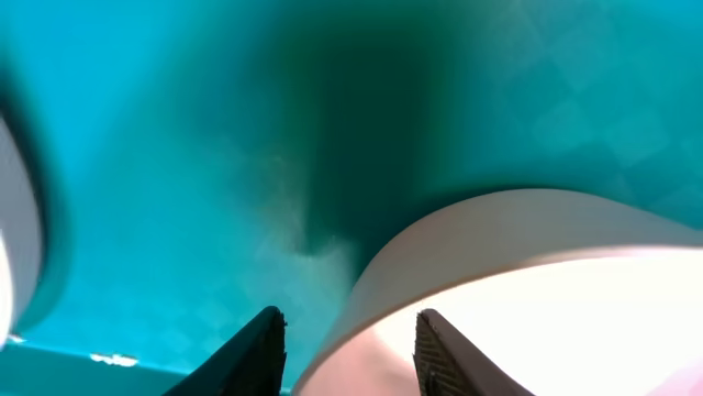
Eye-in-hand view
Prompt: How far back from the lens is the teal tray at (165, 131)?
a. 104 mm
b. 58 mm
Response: a.

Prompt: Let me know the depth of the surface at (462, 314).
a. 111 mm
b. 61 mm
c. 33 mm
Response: a.

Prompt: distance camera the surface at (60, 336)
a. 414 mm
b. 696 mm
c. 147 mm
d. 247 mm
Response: c.

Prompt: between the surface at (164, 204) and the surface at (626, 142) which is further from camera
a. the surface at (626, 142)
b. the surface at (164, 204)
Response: b.

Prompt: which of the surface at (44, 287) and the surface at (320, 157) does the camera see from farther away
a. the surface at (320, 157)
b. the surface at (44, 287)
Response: b.

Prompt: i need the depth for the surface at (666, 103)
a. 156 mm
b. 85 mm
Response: b.

